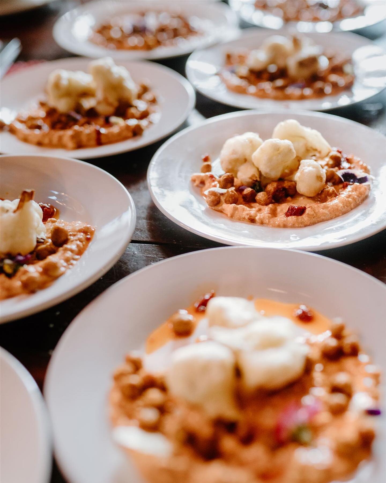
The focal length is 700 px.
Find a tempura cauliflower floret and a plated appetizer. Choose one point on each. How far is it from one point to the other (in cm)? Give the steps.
Tempura cauliflower floret: at (264, 351), depth ≈ 45.4 cm
Plated appetizer: at (284, 178), depth ≈ 66.5 cm
Gap across the image ≈ 13.7 cm
Depth gap = 66.5 - 45.4 = 21.1 cm
Straight-line distance = sqrt(gap across the image^2 + depth gap^2) = sqrt(13.7^2 + 21.1^2) = 25.2 cm
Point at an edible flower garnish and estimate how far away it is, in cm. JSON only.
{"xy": [296, 422], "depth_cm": 43.7}
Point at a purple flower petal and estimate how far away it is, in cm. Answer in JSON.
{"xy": [353, 176], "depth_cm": 65.7}
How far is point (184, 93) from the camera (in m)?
0.850
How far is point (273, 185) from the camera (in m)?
0.649
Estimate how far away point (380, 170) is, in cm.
66.8
